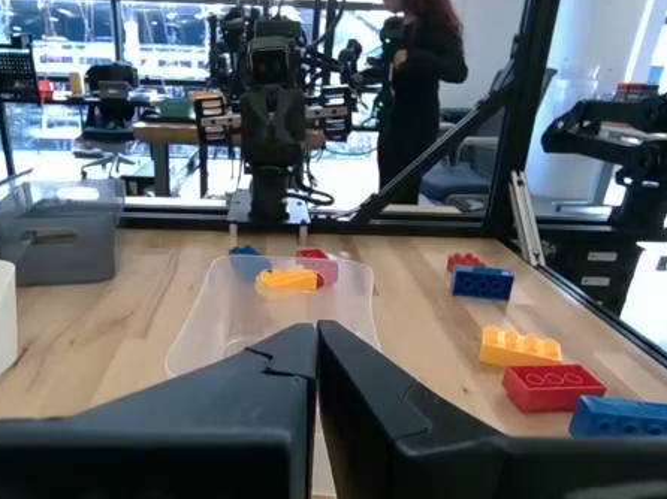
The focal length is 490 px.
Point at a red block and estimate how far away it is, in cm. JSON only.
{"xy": [545, 389], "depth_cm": 37.3}
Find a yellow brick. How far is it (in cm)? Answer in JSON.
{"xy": [509, 348], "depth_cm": 43.2}
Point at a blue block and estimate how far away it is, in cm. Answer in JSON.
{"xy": [609, 417], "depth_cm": 33.4}
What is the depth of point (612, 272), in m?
0.786
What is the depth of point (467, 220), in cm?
80.3
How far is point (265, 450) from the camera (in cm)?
3.5
